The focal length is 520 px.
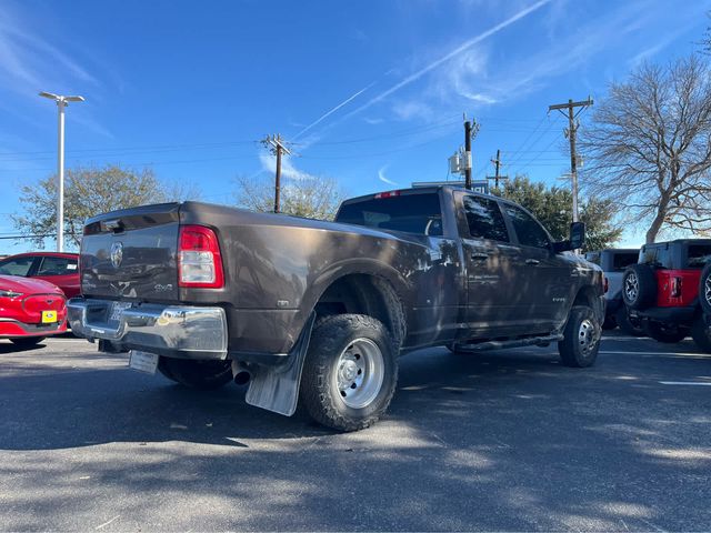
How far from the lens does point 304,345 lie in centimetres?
354

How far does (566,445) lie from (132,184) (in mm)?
33958

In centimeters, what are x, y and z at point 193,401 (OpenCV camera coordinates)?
(-147, 123, 474)

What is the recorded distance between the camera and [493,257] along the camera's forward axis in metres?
5.19

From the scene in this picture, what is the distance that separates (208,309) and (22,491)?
54.5 inches

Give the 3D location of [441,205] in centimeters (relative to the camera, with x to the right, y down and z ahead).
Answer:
(82, -58, 495)

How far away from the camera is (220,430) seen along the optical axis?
394 centimetres

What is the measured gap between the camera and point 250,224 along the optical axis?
331 cm

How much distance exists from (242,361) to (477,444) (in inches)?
68.5

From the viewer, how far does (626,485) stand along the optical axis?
9.88 feet

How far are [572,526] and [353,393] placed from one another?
1834 mm

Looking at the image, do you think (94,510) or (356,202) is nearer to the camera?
(94,510)

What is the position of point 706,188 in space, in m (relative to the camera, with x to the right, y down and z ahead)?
(15.72, -3.51, 23.33)

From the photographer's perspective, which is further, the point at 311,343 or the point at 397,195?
the point at 397,195

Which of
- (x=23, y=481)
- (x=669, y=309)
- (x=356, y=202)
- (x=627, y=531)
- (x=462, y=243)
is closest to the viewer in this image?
(x=627, y=531)

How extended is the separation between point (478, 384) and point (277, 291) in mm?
3161

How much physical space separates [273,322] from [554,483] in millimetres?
1936

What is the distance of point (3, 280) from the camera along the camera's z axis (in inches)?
289

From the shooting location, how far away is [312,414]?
3.70 meters

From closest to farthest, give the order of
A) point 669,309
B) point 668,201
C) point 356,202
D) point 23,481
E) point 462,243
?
point 23,481, point 462,243, point 356,202, point 669,309, point 668,201

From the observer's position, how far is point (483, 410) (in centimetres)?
459

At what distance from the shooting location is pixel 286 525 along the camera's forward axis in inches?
98.4

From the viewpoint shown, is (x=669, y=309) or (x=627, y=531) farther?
(x=669, y=309)
